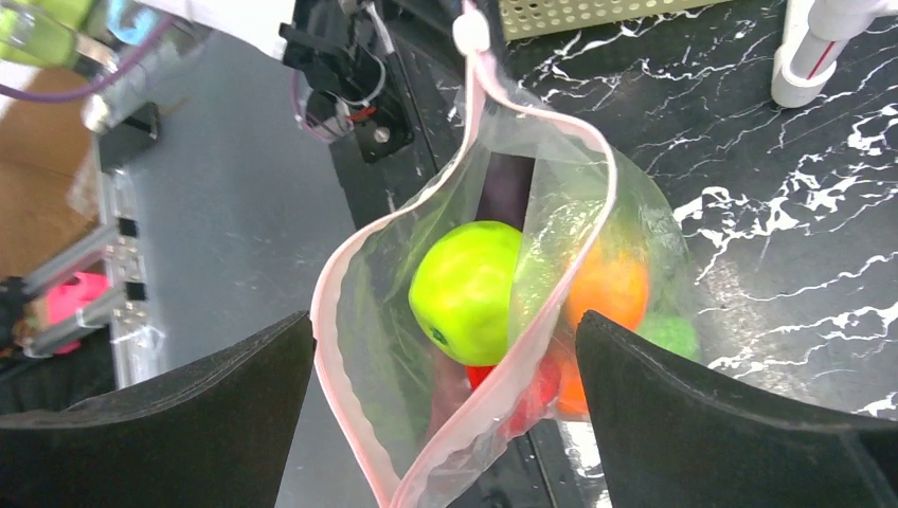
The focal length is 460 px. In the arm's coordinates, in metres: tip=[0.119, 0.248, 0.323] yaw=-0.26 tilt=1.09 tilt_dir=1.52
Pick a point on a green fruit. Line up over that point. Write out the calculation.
Green fruit: pixel (460, 291)
Going straight down, the gripper lands at: (502, 324)
Error right in the picture ≈ -0.018 m
Error up in the picture ≈ 0.016 m
Picture right, in the arm's axes = (cos(yaw), sin(yaw)) = (cos(-0.26), sin(-0.26)) = (0.966, -0.257)
Picture up, in the arm's axes = (-sin(yaw), cos(yaw)) = (0.257, 0.966)
Move = error right * picture right + error up * picture up = -0.018 * (0.966, -0.257) + 0.016 * (0.257, 0.966) = (-0.013, 0.020) m
New position = tip + move = (0.119, 0.248) + (-0.013, 0.020) = (0.106, 0.268) m
Length of the move = sqrt((-0.013)^2 + 0.020^2) = 0.024 m
Lined up before moving (within 0.02 m)? 0.024 >= 0.02, so no
